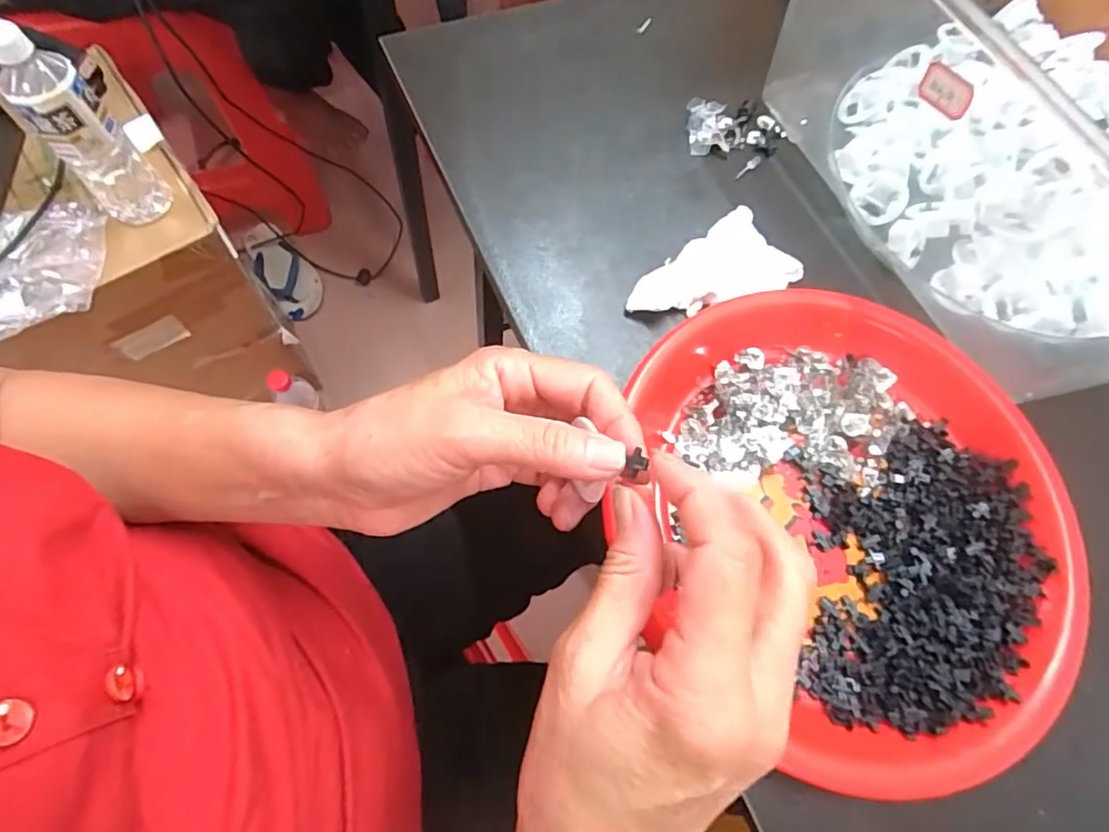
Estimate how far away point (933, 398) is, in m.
0.284
